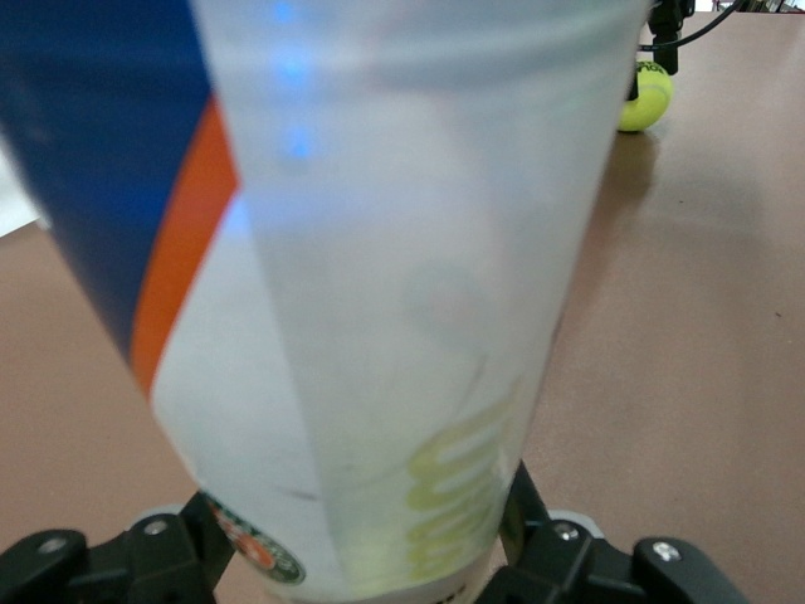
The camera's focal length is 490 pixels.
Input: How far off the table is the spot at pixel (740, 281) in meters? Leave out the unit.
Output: 0.000
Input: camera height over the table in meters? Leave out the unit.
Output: 0.203
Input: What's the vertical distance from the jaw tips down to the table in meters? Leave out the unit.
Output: 0.049
